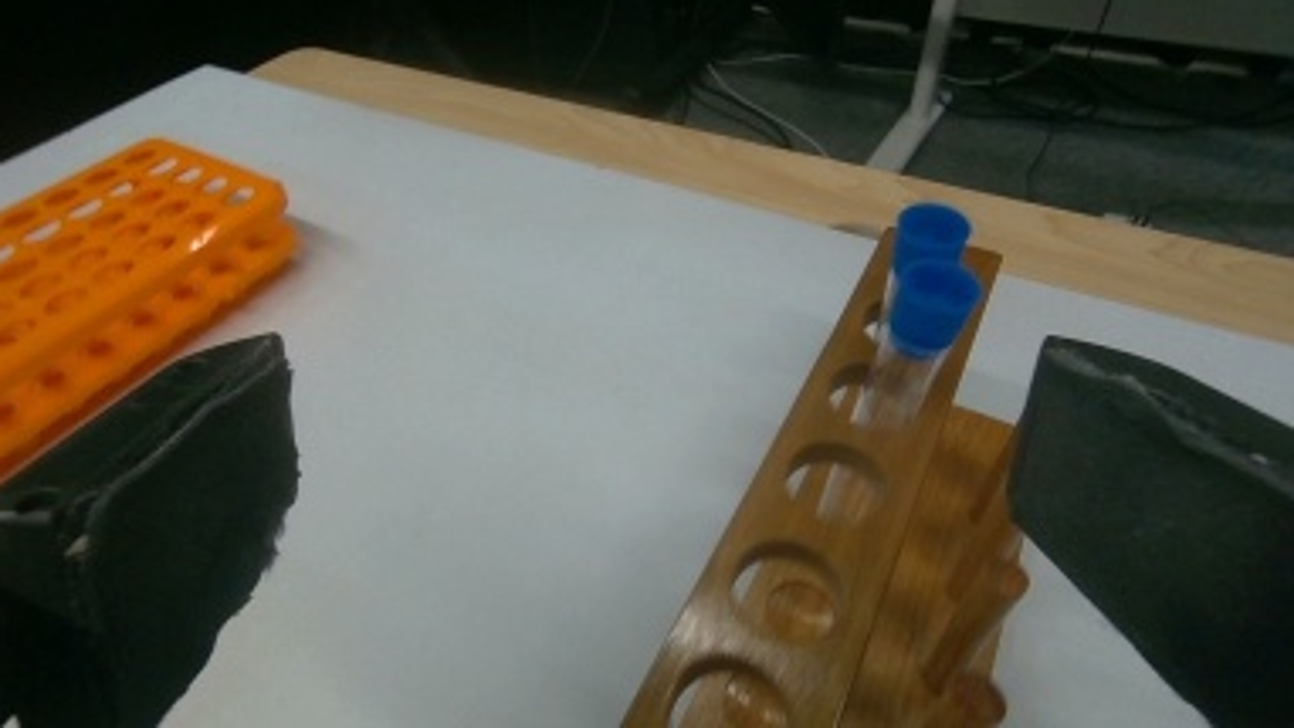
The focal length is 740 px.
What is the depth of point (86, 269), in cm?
33.4
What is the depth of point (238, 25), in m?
1.30
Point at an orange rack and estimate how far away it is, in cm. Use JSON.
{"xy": [18, 319], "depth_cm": 30.7}
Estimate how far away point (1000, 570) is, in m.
0.16
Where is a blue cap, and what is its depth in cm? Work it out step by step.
Location: (936, 292)
Endpoints: (936, 262), (936, 350)
Span in the image = 350 − 262 = 88 px
Physical span ≈ 1.9 cm
Depth = focal length × physical span / span in the image = 740 × 1.9 / 88 = 16.0 cm
